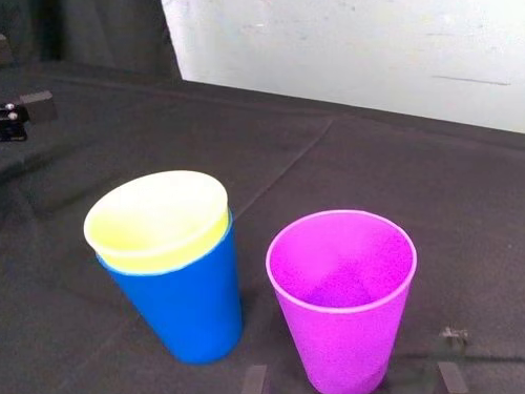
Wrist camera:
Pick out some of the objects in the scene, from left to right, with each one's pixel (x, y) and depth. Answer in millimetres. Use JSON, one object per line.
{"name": "yellow cup", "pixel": [160, 222], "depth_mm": 219}
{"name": "blue cup", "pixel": [194, 309], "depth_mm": 196}

